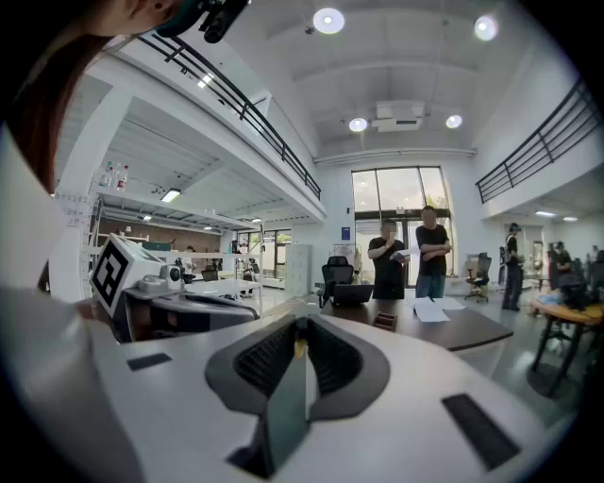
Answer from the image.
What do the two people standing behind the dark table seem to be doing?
They seem to be standing together, with one of them looking at some papers.

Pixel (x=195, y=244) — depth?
The camera is 5.16 meters from pixel (x=195, y=244).

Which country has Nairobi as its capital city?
Kenya.

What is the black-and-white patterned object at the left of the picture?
It is a white cube with a black square marker on its face.

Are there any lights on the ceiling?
Yes, several.

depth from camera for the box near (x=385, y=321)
Looks like 0.59 meters.

